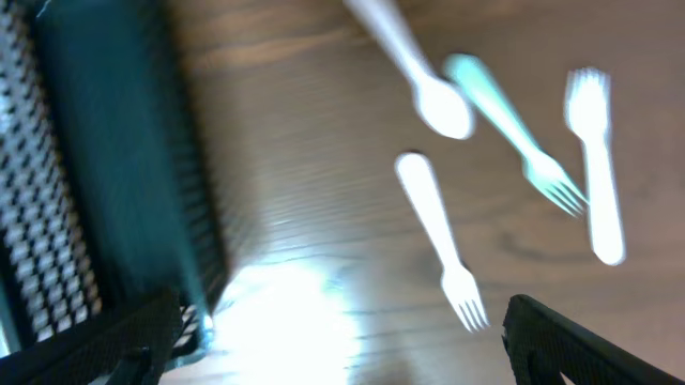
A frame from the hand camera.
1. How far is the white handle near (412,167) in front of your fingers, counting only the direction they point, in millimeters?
205 millimeters
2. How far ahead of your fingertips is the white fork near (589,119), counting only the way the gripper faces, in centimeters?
21.8 centimeters
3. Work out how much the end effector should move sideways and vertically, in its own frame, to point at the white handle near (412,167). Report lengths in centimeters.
6.1 centimeters right and 3.3 centimeters down
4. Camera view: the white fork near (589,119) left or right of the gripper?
right
